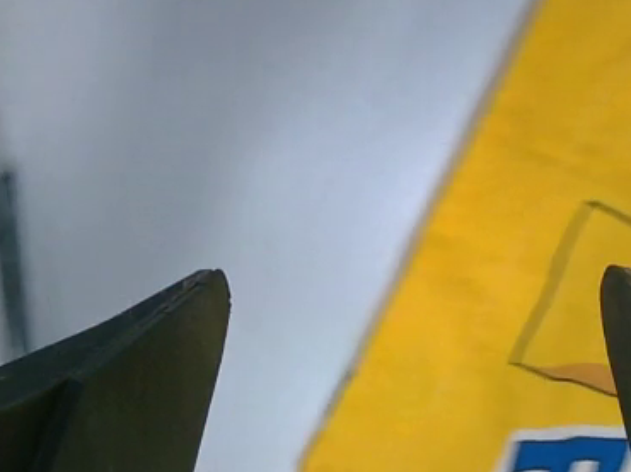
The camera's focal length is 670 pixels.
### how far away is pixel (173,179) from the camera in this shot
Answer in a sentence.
I'd estimate 261 mm.

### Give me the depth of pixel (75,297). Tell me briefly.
Estimated at 288 mm.

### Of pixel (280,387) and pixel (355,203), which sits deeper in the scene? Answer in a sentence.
The more distant is pixel (280,387).

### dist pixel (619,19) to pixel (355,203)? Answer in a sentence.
The distance is about 123 mm.

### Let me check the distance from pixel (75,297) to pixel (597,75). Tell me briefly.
Around 226 mm, point to point.

